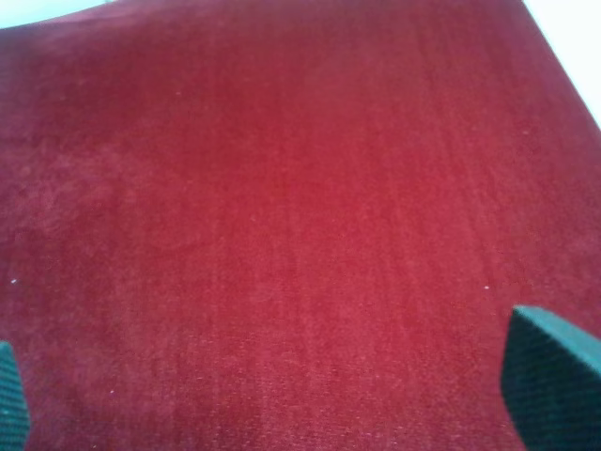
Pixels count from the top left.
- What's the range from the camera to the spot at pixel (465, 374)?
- 37.2 cm
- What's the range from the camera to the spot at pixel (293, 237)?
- 43.5 cm
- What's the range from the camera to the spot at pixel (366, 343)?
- 38.6 cm
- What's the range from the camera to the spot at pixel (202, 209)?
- 45.3 cm
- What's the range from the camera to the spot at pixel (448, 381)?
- 37.0 cm
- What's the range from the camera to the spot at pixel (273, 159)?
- 47.8 cm
